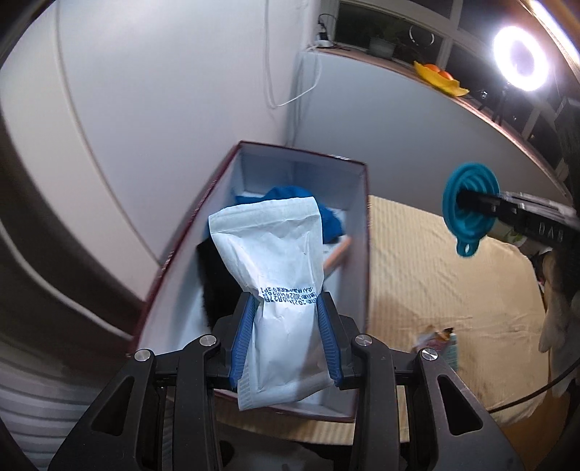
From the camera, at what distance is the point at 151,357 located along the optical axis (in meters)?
0.063

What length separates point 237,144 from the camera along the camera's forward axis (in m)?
0.293

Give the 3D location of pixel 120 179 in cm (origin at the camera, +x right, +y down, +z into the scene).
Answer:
(-11.1, -4.0, 11.6)

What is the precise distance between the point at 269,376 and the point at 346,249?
0.678 feet

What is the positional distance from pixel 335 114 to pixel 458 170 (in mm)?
588

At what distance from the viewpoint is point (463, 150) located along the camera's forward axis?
20.97 inches

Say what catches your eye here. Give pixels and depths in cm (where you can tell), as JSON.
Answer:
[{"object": "white pouch", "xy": [276, 261], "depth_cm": 13.1}, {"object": "striped bed", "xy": [416, 261], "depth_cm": 31.7}, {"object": "box", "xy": [358, 232]}]

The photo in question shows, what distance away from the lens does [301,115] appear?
630 millimetres

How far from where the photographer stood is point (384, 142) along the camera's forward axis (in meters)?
0.625

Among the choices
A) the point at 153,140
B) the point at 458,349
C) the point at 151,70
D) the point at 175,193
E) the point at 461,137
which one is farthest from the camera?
the point at 461,137

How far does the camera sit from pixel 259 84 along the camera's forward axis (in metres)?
0.300

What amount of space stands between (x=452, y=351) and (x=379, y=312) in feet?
0.427

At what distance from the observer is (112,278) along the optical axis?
120mm

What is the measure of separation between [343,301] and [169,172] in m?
0.228

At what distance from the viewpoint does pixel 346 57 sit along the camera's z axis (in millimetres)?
458

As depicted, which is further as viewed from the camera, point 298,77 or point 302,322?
point 298,77

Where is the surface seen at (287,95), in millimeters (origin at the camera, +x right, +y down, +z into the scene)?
(4, -378, 497)

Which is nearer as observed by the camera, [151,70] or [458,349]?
[151,70]
